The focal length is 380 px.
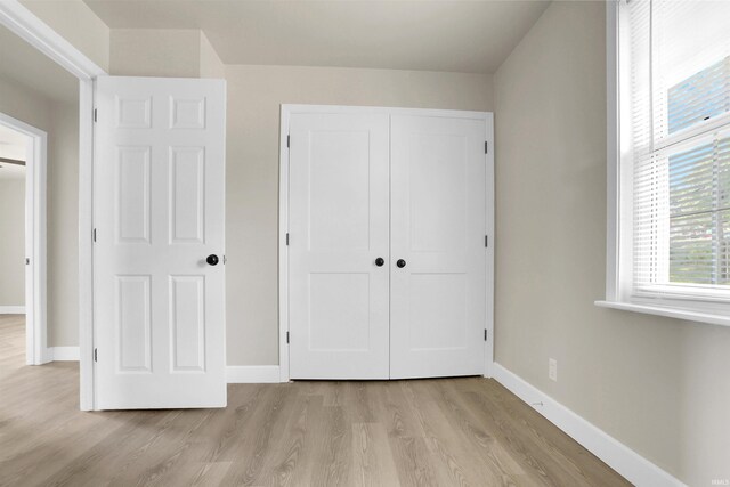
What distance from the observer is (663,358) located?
150 cm

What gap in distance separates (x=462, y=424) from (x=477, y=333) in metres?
0.99

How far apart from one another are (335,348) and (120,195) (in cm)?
181

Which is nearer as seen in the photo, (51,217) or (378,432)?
(378,432)

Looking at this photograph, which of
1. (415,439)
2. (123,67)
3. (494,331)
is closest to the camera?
(415,439)

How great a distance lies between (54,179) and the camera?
364 centimetres

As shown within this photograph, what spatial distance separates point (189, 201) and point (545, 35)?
8.03 feet

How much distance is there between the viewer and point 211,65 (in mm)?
2715

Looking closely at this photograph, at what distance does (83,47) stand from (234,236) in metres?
1.46

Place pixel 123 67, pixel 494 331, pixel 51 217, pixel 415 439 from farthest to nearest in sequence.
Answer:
pixel 51 217 → pixel 494 331 → pixel 123 67 → pixel 415 439

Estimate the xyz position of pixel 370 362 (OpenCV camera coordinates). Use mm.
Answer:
(40, 924, 2959)

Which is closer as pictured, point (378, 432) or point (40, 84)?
point (378, 432)

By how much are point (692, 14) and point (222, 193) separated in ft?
7.98

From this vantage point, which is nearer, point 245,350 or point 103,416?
point 103,416

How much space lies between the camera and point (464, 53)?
9.20ft

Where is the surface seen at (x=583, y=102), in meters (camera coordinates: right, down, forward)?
(1.15, -0.74, 2.00)

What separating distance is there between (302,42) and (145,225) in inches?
64.0

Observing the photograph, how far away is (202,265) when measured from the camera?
2410 millimetres

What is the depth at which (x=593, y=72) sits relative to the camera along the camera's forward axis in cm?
191

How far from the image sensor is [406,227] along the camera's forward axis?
3.00 meters

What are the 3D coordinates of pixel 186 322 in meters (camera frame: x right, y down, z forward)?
(-1.13, 0.50, 2.40)

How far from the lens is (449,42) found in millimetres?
2670

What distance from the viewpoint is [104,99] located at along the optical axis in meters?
2.37
